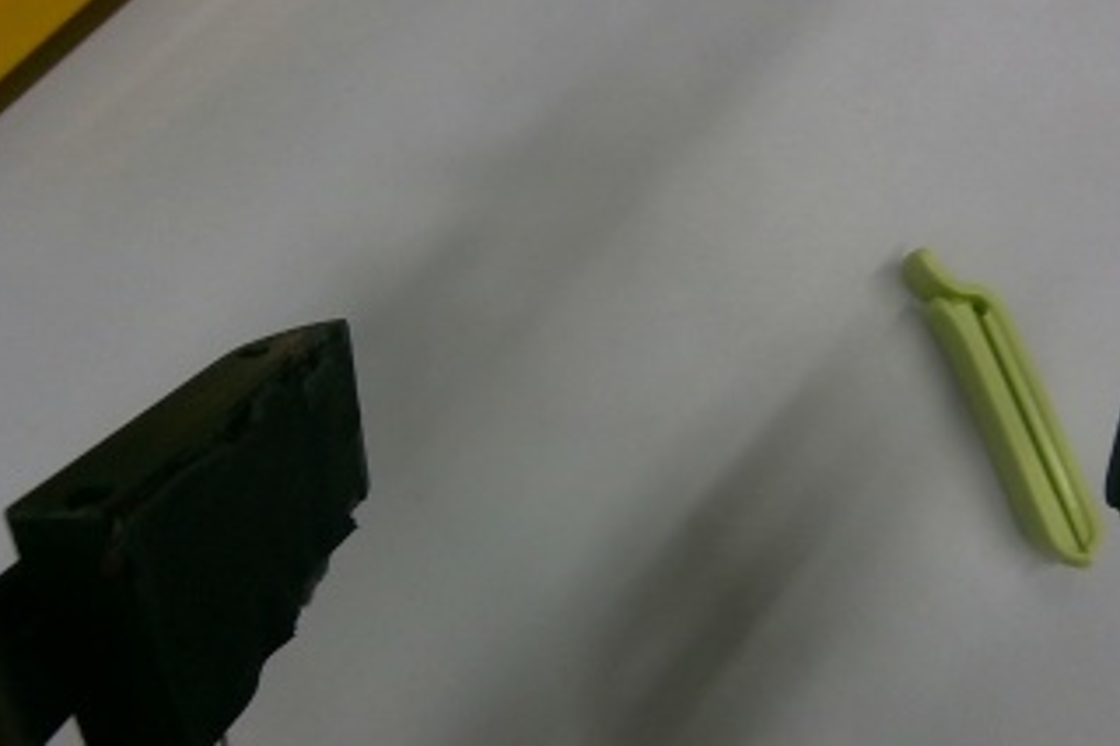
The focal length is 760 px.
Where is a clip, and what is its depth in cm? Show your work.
Position in the image: (999, 415)
Edge pixels: (941, 263), (1082, 564)
Apparent size = √((1082 - 941)² + (564 - 263)²) = 332 px
Real size ≈ 6.1 cm
Depth = focal length · real size / apparent size = 760 · 6.1 / 332 = 14.0 cm
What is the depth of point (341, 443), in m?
0.084
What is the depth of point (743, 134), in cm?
16.8
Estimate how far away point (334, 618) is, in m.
0.149
